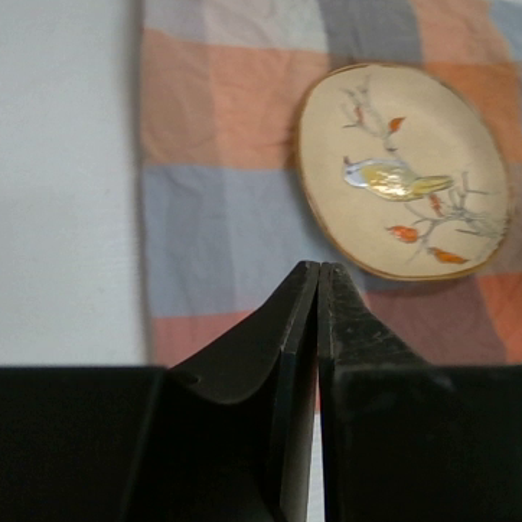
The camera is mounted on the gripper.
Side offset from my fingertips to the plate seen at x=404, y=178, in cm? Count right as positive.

6.0

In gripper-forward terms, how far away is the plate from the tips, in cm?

23.5

